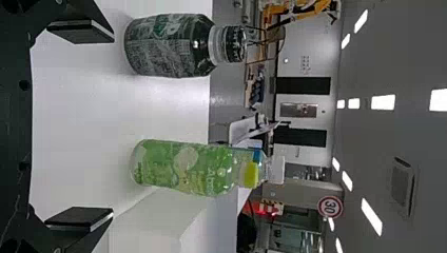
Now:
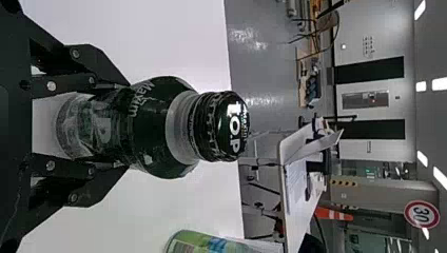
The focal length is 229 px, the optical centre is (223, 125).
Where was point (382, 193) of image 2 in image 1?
[303, 192]
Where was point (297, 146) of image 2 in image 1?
[243, 131]
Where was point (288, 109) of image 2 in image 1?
[235, 106]
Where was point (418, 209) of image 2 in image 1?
[328, 202]
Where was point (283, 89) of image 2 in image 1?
[231, 88]
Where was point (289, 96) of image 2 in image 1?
[237, 95]
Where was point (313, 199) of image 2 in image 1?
hidden
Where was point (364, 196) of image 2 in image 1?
[289, 194]
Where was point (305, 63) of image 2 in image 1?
[252, 68]
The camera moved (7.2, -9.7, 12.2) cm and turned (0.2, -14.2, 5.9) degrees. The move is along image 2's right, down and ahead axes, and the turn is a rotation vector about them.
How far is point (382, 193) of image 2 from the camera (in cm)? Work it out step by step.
In image 1: (303, 192)
Lens distortion: small
Corrected for the turn = (303, 192) rotated by (-0.2, 14.2, -5.9) degrees = (382, 189)
Parallax in y = 189 − 193 = -4 px, too small to triangulate
Estimated depth ≈ 687.1 cm
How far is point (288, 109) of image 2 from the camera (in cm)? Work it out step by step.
In image 1: (235, 106)
Lens distortion: small
Corrected for the turn = (235, 106) rotated by (-0.2, 14.2, -5.9) degrees = (292, 102)
Parallax in y = 102 − 109 = -7 px, too small to triangulate
Estimated depth ≈ 398.1 cm
